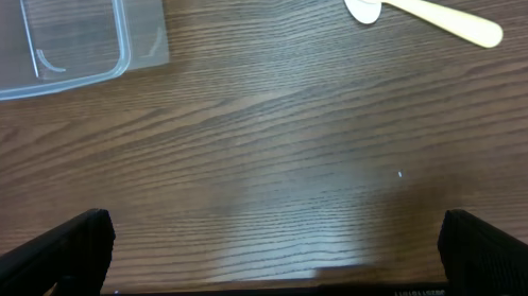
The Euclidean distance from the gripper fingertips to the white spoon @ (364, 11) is 25.5 cm.
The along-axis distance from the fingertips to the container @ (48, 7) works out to 30.5 cm.
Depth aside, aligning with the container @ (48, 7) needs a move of 24.2 cm left and 1.2 cm up.
